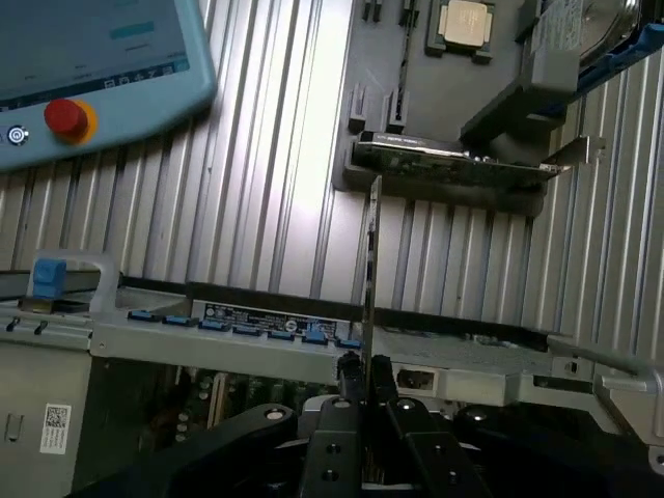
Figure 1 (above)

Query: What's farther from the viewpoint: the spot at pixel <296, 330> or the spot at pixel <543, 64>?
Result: The spot at pixel <296, 330>.
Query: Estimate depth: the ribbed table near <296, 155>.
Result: 38.9 cm.
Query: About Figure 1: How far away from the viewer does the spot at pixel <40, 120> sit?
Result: 34.5 cm.
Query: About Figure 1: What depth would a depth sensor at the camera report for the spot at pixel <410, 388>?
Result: 22.1 cm.
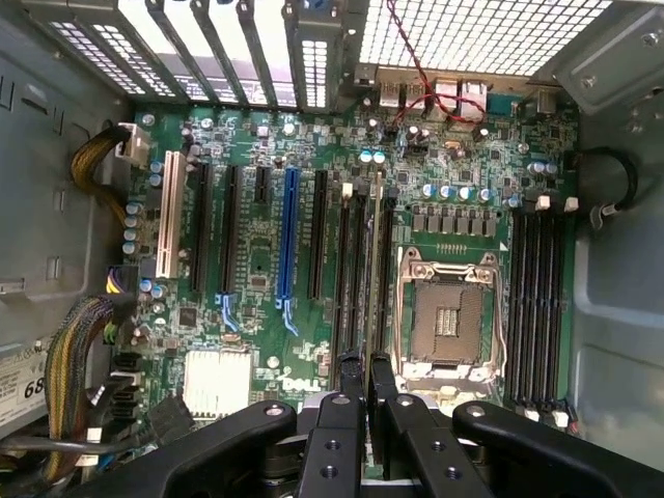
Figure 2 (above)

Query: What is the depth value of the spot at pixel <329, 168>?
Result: 29.2 cm.
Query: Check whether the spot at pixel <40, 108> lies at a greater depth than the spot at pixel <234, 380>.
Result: No.
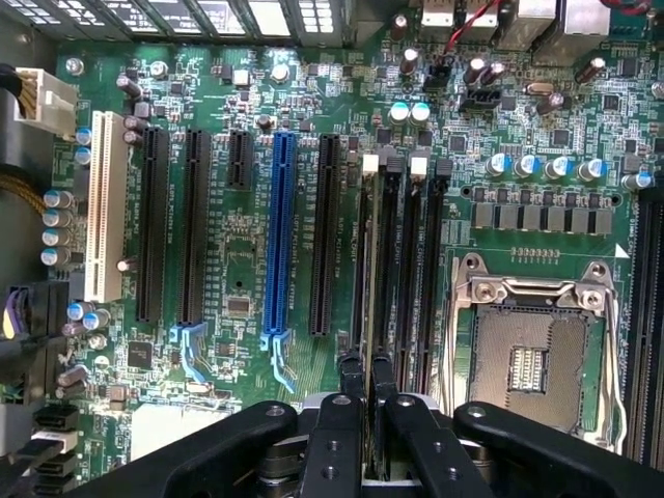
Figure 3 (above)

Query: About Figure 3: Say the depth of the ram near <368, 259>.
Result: 18.6 cm.
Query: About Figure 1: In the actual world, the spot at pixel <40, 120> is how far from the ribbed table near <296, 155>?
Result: 22.0 cm.
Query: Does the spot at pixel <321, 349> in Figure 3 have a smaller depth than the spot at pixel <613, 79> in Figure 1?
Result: Yes.
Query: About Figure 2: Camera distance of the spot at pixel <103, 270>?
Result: 27.0 cm.
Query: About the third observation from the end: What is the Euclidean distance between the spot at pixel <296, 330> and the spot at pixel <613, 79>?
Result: 40.6 cm.
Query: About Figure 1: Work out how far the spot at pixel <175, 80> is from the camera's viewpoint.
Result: 34.8 cm.
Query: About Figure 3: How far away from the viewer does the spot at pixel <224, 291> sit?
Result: 19.4 cm.
